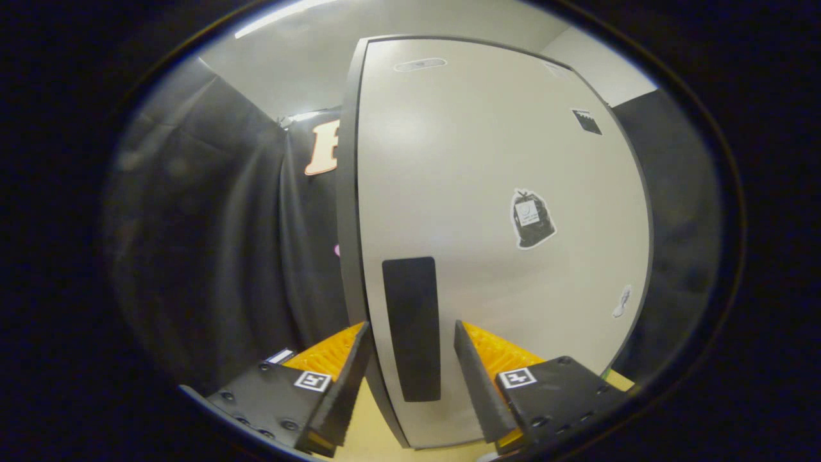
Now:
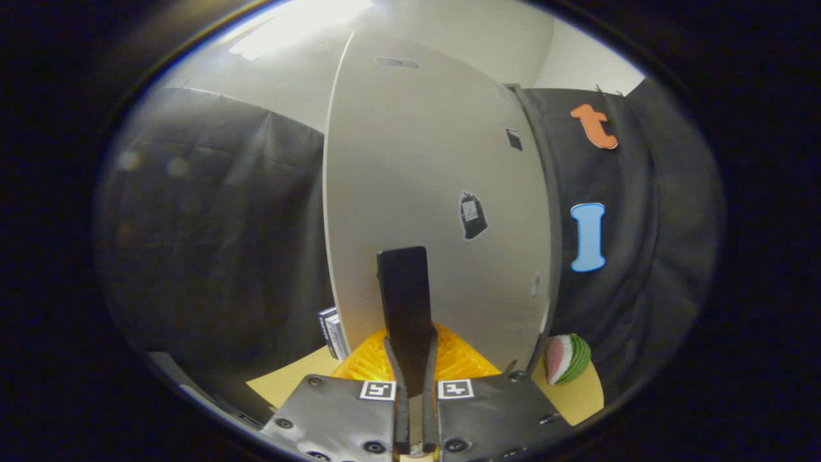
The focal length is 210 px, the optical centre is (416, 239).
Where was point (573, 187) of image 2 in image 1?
hidden
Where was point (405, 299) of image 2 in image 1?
moved
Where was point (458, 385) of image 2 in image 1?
on the gripper
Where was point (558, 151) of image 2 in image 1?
hidden
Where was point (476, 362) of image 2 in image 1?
on the gripper
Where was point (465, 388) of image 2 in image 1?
on the gripper
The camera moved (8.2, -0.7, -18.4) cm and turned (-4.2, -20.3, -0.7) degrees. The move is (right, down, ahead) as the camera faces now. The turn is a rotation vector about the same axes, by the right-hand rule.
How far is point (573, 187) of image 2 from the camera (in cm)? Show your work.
In image 1: hidden, so can't triangulate
Depth by eye ≈ 62.8 cm
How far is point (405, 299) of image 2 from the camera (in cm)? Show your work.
In image 1: it moved, so can't triangulate
Depth by eye ≈ 11.5 cm
